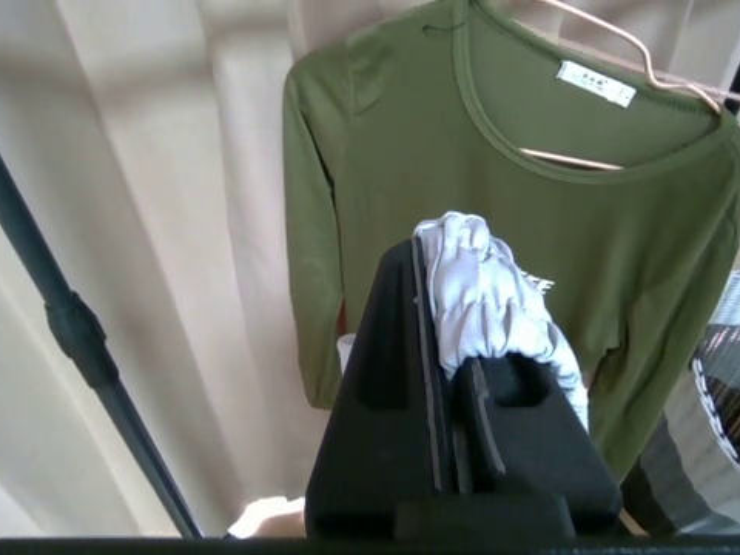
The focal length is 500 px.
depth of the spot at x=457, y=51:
41.8 cm
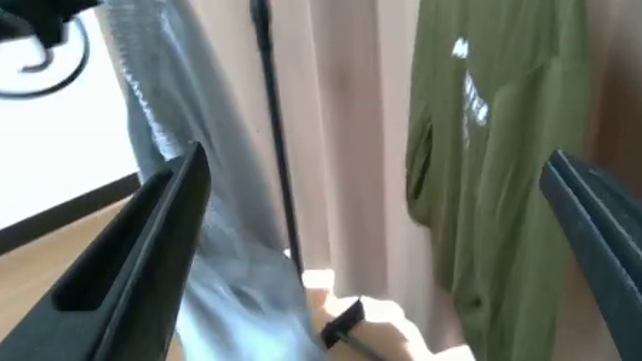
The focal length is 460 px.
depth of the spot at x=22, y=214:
178.9 cm
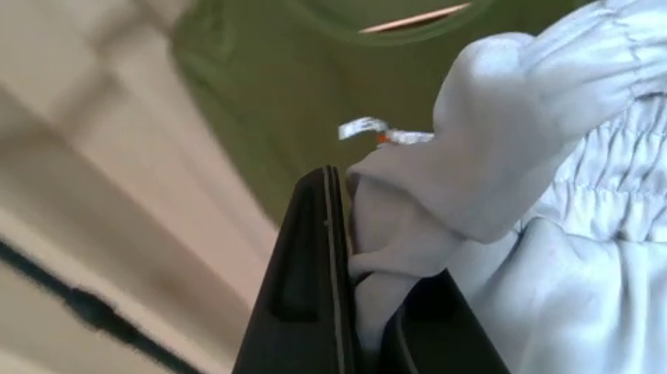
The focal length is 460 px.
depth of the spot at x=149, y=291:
70.1 cm
